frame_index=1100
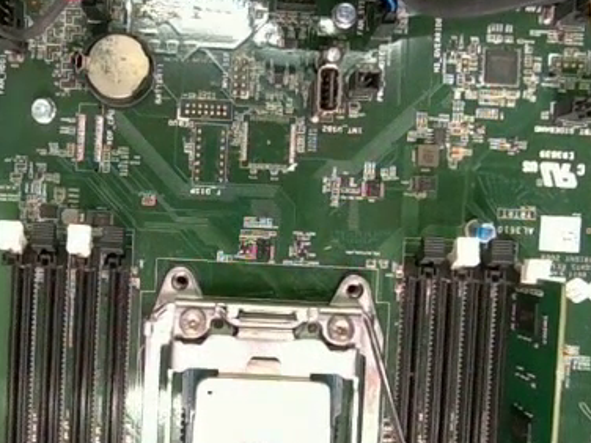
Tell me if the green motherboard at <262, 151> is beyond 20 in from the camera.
no
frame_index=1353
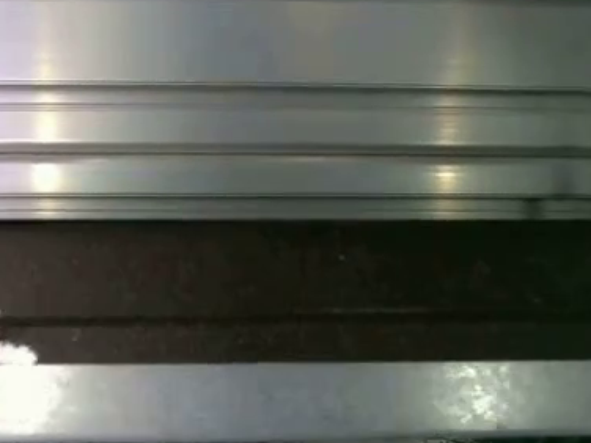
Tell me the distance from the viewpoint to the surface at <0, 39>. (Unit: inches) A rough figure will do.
The camera's distance to the surface at <0, 39> comes out to 8 in.
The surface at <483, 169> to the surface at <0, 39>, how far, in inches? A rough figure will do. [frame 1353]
Measured in 3D, the distance from the surface at <483, 169> to the surface at <0, 39> is 7 in.
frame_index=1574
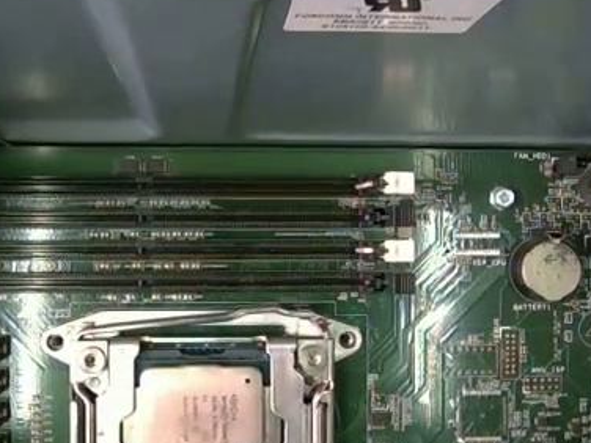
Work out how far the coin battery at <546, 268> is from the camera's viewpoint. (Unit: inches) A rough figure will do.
The coin battery at <546, 268> is at a depth of 8 in.
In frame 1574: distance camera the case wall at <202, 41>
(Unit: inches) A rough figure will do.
The z-distance from the camera to the case wall at <202, 41> is 4 in.
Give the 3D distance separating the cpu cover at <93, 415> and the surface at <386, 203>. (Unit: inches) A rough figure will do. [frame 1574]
Measured point to point, the cpu cover at <93, 415> and the surface at <386, 203> are 4 in apart.
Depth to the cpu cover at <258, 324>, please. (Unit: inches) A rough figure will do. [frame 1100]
Looking through the camera, the cpu cover at <258, 324> is about 8 in away.
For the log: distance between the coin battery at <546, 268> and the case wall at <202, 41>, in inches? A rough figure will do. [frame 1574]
A straight line from the coin battery at <546, 268> to the case wall at <202, 41> would be 6 in long.
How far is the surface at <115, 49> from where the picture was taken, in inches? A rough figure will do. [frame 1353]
The range from the camera to the surface at <115, 49> is 9 in.
